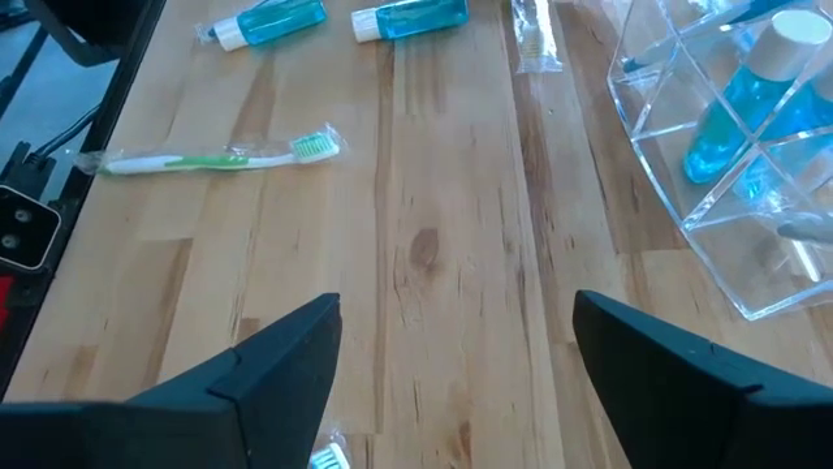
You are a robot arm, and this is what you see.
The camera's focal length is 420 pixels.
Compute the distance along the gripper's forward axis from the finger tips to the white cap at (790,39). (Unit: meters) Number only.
0.098
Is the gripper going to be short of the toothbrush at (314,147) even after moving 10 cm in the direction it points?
yes
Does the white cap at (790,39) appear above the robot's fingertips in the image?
yes
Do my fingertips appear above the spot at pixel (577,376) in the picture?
yes
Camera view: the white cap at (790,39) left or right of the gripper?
right
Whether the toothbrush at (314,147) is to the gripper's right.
no
